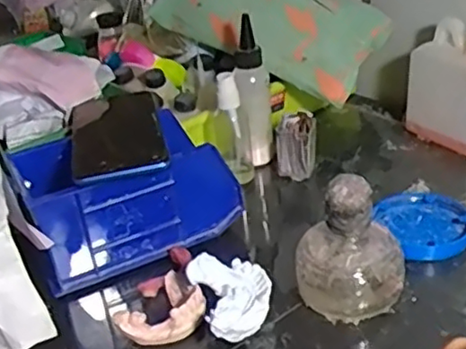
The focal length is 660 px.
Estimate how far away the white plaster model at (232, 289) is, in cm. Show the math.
Edge pixels: (236, 257), (236, 342)
True size ≈ 6.1 cm
Size in the image = 342 − 257 = 85 px
Depth = focal length × true size / size in the image = 660 × 6.1 / 85 = 47.4 cm
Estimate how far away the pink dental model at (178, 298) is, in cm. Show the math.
Edge pixels: (130, 339), (200, 286)
True size ≈ 6.4 cm
Size in the image = √((200 − 130)² + (339 − 286)²) = 88 px
Depth = focal length × true size / size in the image = 660 × 6.4 / 88 = 48.0 cm
